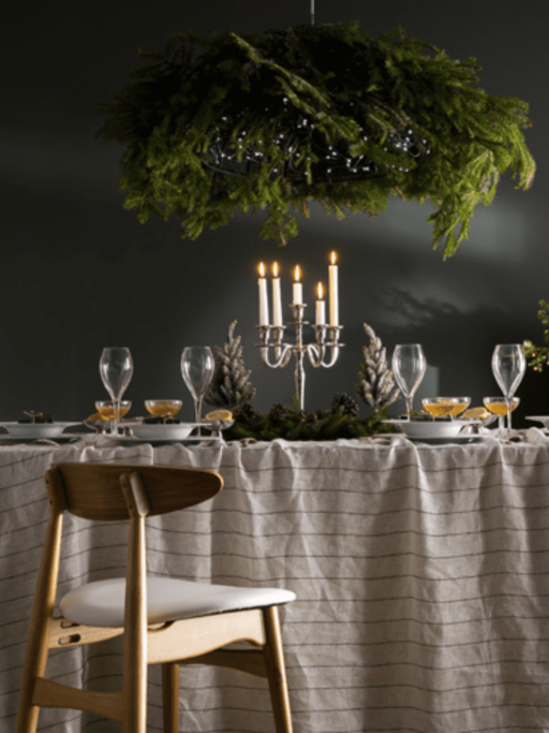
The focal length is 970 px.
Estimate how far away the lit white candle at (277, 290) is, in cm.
288.6
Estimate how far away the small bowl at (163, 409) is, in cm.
242.8
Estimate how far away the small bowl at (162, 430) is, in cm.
226.0
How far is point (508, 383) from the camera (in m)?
2.465
